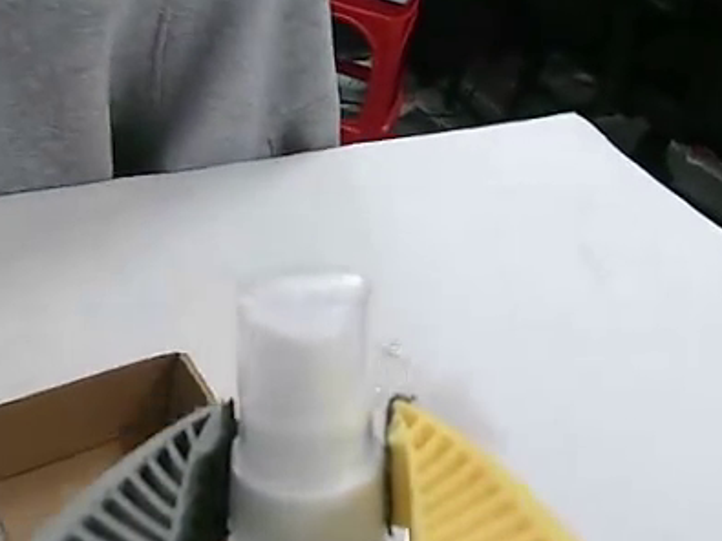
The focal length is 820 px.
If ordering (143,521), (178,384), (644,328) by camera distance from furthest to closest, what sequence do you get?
1. (644,328)
2. (178,384)
3. (143,521)

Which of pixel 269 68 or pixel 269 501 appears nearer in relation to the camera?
pixel 269 501

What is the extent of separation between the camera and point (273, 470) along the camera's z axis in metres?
0.12

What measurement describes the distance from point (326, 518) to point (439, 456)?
0.02 meters

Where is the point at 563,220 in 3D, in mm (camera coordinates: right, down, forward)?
(156, -39, 643)

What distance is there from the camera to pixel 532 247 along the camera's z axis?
1.990ft

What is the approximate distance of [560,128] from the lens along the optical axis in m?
0.74

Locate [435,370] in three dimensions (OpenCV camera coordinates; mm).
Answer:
(44, 59, 494)

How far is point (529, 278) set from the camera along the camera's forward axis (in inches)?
22.75

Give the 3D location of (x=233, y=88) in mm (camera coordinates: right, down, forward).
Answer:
(-91, -129, 581)

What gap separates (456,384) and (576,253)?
0.599 ft

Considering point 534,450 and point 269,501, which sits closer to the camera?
point 269,501

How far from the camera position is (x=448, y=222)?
610 mm

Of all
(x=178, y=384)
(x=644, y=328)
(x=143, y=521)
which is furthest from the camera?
(x=644, y=328)

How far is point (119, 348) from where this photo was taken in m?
0.47

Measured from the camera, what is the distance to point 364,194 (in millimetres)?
615

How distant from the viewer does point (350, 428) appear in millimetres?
115

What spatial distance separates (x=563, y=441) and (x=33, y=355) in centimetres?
29.9

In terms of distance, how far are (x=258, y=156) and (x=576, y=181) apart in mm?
263

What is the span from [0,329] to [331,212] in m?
0.24

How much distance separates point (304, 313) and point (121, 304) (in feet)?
1.32

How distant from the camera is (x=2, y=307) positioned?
0.47m

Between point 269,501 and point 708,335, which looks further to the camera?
point 708,335
